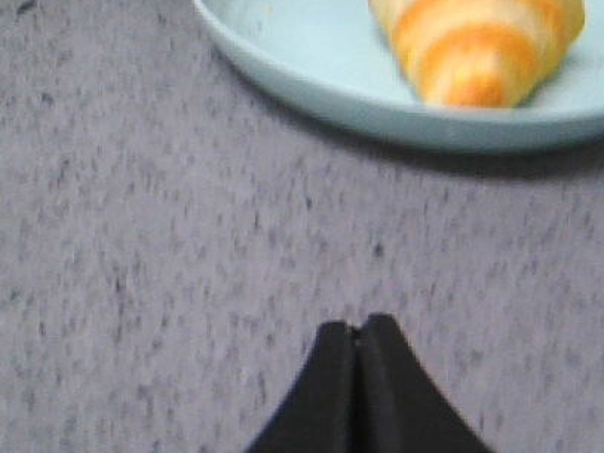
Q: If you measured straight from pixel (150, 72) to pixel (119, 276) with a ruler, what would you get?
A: 0.109 meters
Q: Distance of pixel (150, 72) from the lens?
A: 0.276 meters
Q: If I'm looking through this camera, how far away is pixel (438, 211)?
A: 0.223 meters
